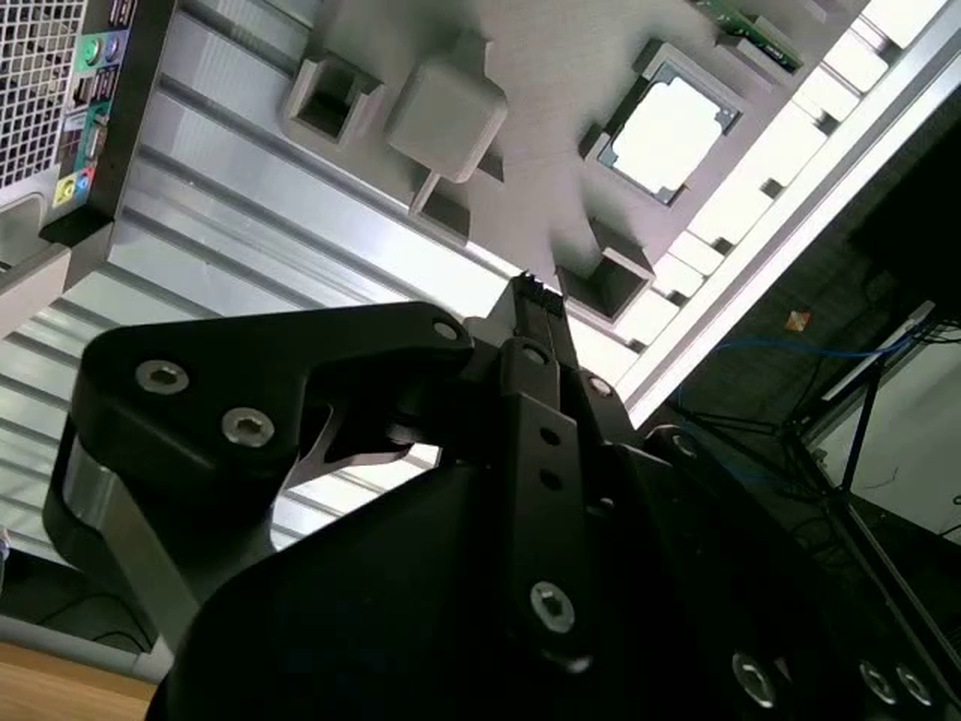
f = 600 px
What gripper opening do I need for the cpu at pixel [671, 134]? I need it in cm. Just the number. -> 4.3
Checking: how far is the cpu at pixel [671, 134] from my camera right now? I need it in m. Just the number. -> 0.290
